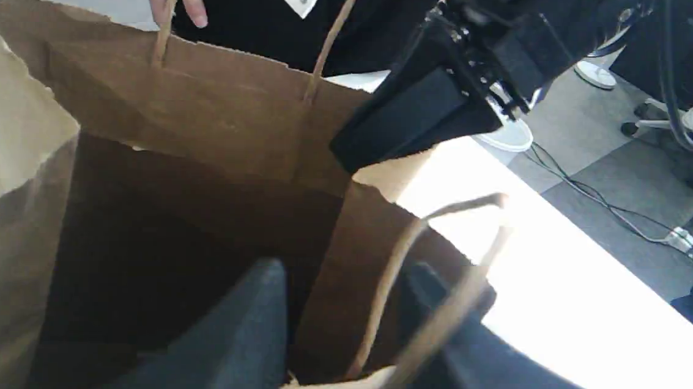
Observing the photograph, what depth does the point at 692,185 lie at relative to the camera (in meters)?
2.898

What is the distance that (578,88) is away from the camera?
134.03 inches

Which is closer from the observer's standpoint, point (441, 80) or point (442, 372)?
point (442, 372)

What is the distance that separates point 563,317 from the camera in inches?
22.35

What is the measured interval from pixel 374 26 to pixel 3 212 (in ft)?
2.299

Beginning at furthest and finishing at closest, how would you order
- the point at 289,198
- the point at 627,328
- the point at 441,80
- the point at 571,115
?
the point at 571,115, the point at 627,328, the point at 289,198, the point at 441,80

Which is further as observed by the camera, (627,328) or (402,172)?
(627,328)

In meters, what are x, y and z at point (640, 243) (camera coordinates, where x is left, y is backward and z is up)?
(-1.200, -2.305, -0.198)

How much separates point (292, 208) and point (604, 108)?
3392 millimetres

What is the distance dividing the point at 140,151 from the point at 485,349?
9.51 inches

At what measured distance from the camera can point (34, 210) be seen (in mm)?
173

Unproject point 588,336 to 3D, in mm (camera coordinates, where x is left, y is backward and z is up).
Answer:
(-239, -560, -140)

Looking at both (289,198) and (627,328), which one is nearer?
(289,198)

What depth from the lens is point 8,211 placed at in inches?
6.39

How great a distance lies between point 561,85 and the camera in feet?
10.913

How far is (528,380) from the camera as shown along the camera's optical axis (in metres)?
0.074

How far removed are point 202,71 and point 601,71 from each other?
3844 mm

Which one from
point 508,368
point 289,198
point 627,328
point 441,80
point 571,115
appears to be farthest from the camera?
point 571,115

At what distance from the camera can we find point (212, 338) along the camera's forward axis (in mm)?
83

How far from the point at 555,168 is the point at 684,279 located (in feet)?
2.186

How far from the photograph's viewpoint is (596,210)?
238.5 cm

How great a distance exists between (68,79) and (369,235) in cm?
15.6

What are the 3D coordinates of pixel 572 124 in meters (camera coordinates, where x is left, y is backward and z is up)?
(-1.207, -2.969, 0.374)
